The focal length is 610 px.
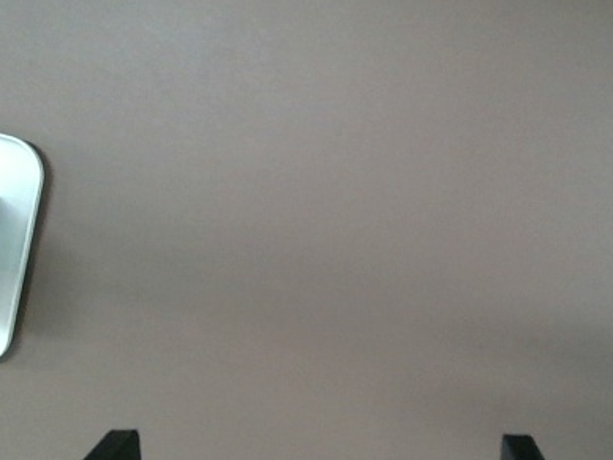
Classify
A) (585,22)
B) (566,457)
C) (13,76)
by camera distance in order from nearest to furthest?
(585,22) → (566,457) → (13,76)

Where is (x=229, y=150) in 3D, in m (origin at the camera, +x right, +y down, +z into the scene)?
(-0.067, -0.071, 0.560)

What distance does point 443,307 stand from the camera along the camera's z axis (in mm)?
539

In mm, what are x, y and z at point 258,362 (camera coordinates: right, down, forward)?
(-43, 123, 573)

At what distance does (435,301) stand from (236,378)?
198 millimetres

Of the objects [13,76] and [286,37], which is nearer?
[286,37]

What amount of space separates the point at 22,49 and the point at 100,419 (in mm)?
353

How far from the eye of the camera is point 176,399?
0.591m

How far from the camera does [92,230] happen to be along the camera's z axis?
590mm

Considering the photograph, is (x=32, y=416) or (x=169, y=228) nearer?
(x=169, y=228)

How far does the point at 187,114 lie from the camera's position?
56.4cm

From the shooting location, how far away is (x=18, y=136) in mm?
594

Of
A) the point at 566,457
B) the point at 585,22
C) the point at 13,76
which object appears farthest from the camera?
the point at 13,76

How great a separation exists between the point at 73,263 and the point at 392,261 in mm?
299

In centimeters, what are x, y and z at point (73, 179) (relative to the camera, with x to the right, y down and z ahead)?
(-21.4, -4.7, 58.8)

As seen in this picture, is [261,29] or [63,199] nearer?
[261,29]

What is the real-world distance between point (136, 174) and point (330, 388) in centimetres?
26.5

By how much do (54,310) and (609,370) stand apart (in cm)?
51.6

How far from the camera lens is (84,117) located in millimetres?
581

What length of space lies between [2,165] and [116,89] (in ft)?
0.423

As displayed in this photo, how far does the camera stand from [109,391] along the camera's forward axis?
1.974 ft

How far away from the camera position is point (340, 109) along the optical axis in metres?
0.539

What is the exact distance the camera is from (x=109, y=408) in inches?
23.76
